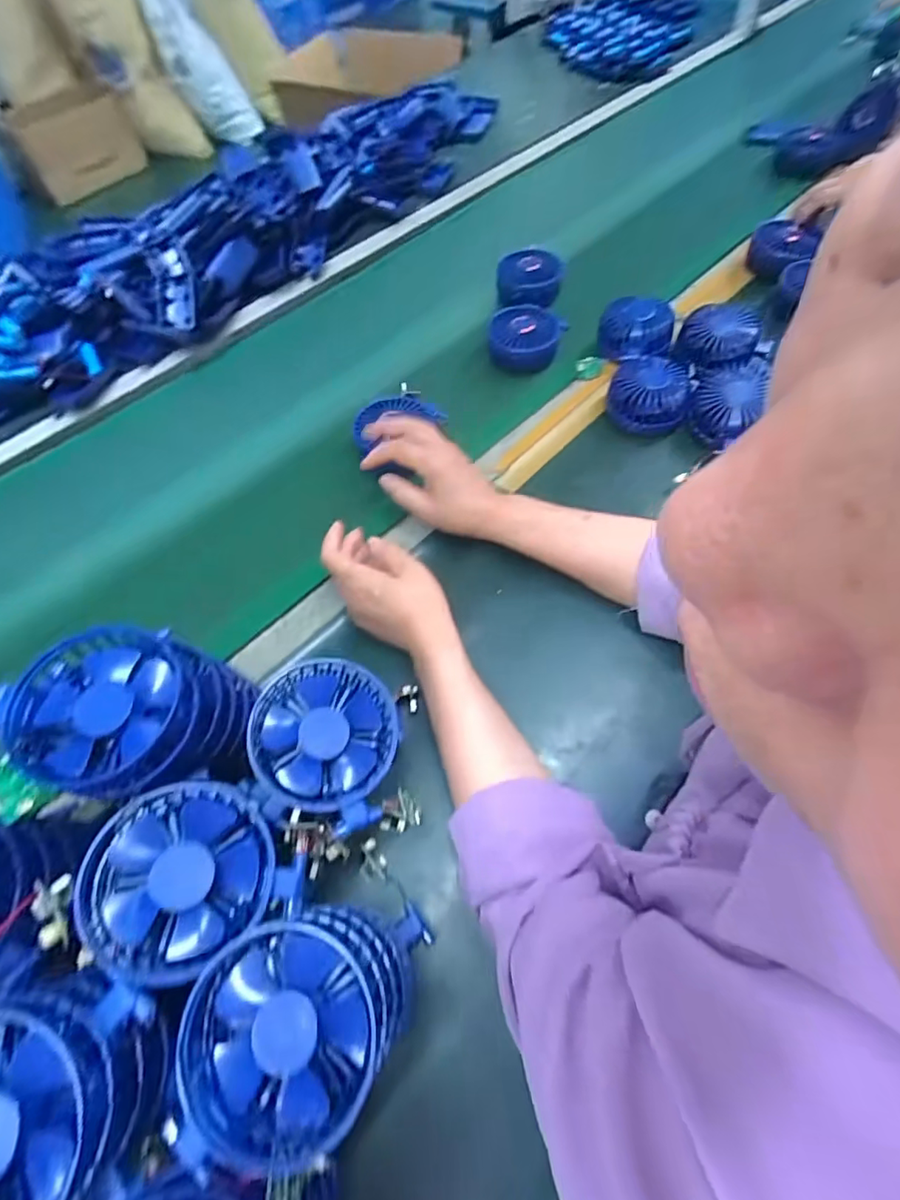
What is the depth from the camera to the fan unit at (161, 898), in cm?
29.2
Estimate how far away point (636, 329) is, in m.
0.635
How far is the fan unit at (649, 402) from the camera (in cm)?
61.7
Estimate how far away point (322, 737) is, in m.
0.338
